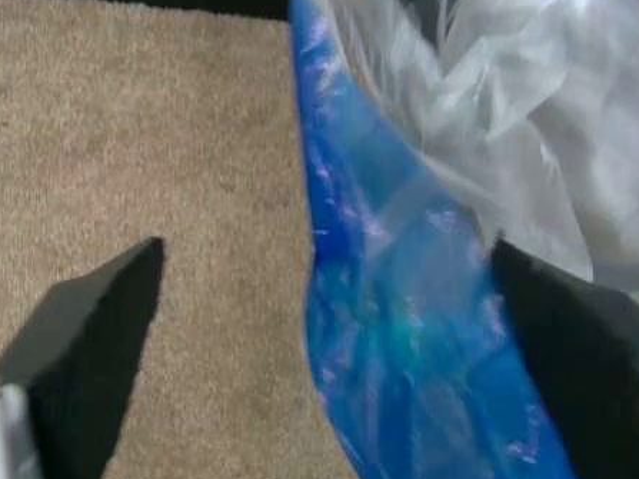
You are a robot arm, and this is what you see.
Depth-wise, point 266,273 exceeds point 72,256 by 6.5 cm.
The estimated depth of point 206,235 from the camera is 44.8 cm.
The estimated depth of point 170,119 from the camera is 46.9 cm.
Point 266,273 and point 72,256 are 17.8 cm apart.
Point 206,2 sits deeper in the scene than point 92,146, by 7.8 cm.
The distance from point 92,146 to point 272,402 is 24.9 cm.
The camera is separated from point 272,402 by 42.2 cm.
